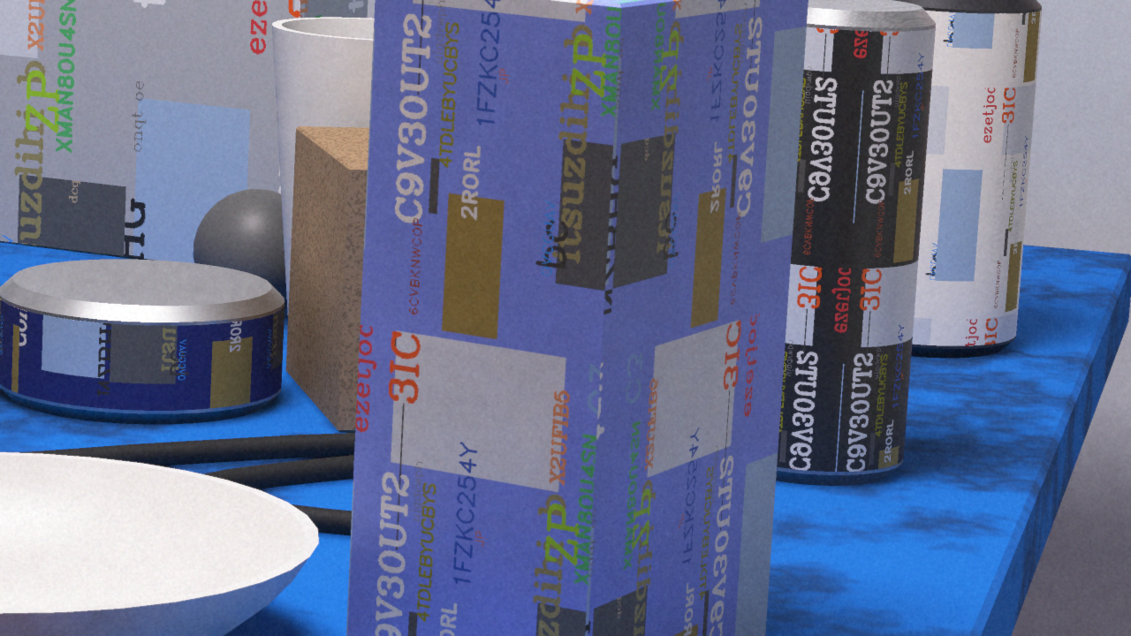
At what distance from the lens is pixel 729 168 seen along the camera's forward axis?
0.781 m

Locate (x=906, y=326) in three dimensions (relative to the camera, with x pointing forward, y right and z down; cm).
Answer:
(99.9, 9.6, 0.2)

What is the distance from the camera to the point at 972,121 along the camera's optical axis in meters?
1.176

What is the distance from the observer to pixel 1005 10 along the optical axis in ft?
3.849

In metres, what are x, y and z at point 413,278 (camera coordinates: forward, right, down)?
(0.758, -0.033, -0.008)

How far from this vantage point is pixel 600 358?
2.424 ft

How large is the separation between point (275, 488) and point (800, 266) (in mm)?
158

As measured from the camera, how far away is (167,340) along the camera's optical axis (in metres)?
1.019

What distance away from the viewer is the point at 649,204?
0.749 meters

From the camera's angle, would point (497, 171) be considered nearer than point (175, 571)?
Yes

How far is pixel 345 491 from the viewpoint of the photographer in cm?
95.9

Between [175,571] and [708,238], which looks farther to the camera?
[175,571]

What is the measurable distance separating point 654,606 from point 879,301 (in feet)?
0.756

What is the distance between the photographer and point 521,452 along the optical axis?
2.464 ft

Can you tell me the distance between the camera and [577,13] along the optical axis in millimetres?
730

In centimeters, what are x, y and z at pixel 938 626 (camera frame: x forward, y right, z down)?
(85.6, 9.0, 7.5)

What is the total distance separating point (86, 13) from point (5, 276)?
0.106m

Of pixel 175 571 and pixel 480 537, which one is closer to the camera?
pixel 480 537

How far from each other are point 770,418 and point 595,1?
0.133 metres

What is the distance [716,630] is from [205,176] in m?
0.514

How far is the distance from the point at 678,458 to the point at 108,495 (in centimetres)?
15.3
